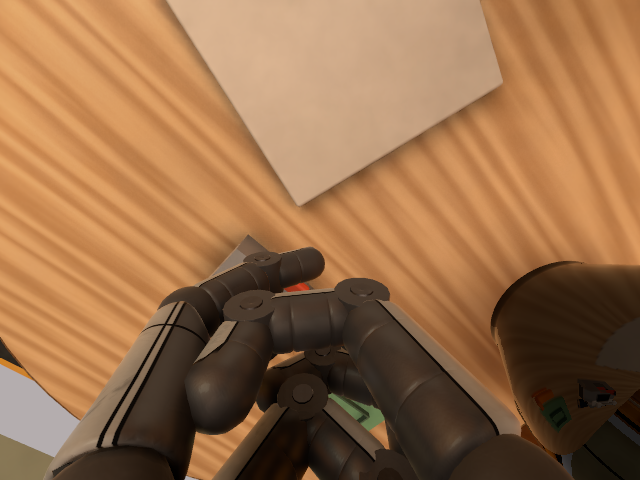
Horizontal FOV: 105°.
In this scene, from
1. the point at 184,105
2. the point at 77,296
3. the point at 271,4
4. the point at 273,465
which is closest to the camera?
the point at 273,465

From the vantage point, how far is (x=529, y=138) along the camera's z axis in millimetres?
297

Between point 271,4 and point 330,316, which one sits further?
point 271,4

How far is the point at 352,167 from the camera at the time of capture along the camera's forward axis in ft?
0.936

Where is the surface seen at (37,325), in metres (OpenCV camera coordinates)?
(-0.416, 0.126, 0.364)

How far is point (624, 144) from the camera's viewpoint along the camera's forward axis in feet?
0.991

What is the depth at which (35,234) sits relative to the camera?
1.044 feet

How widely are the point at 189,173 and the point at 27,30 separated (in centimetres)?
19.5

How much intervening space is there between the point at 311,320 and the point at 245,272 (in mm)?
36

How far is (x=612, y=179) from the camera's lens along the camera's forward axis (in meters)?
0.316

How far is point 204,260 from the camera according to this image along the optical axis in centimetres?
33.7

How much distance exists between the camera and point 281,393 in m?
0.085

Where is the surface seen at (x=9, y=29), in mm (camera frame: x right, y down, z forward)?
(-311, -211, 248)

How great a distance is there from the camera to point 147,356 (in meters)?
0.052

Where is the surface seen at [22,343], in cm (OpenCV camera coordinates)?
(-44.9, 15.6, 37.3)

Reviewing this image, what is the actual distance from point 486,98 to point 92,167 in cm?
46.5

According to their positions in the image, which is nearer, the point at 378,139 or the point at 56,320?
the point at 378,139

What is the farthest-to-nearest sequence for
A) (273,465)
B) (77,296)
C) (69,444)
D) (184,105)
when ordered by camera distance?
(77,296)
(184,105)
(273,465)
(69,444)

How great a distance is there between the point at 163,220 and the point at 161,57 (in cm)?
17.9

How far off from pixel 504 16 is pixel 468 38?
5.3cm

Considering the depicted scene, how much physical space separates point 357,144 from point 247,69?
0.135 m

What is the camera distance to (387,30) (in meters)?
0.243

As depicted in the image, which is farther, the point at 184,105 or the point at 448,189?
the point at 448,189
